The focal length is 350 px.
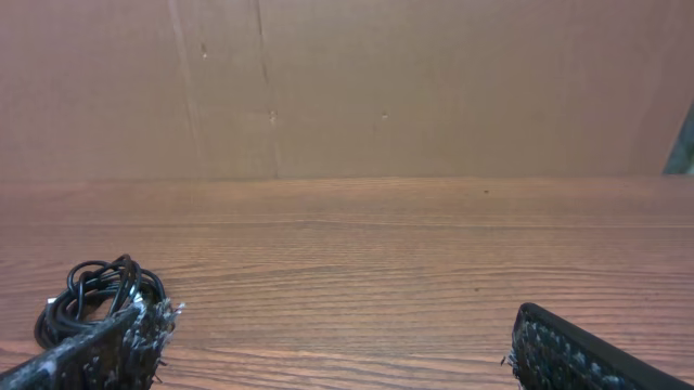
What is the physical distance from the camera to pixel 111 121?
63.3cm

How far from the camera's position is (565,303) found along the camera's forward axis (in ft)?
1.121

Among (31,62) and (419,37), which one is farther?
(31,62)

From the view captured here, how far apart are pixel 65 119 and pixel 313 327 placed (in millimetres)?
628

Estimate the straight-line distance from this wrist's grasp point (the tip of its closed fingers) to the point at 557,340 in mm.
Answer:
51

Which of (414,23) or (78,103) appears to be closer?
(414,23)

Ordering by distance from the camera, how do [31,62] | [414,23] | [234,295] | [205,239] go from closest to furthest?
1. [234,295]
2. [205,239]
3. [414,23]
4. [31,62]

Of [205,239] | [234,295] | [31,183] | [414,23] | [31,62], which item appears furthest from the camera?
[31,183]

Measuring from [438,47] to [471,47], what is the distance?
4.9 cm

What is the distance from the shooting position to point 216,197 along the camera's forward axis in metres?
0.594

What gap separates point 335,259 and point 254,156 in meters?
0.304

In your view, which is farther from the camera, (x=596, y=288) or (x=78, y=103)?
(x=78, y=103)

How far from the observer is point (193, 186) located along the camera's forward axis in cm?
64.1

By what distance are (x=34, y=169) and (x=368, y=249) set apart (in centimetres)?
70.0

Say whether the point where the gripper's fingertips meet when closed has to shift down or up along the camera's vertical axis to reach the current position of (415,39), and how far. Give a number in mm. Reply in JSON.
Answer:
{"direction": "up", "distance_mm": 270}

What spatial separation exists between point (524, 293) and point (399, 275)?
128 mm

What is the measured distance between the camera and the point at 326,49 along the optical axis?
55.4 centimetres

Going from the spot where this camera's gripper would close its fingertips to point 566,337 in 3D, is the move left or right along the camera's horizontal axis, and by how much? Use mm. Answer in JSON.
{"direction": "right", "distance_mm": 49}

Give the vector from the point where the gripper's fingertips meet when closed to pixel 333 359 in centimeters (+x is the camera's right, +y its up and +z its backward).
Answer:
(-0.9, -10.6, -20.3)

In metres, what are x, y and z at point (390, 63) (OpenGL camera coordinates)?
(0.074, 0.205, -0.555)

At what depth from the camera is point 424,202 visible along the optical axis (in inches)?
21.39

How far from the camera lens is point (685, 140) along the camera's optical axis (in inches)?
22.43

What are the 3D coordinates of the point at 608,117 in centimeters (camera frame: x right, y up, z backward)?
(42.9, 12.3, -56.4)

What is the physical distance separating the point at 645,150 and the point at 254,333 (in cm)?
67.1

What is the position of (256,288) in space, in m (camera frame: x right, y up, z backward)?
(-0.095, -0.104, -0.384)

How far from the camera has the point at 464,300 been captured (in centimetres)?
35.3

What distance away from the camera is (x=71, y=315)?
0.340 m
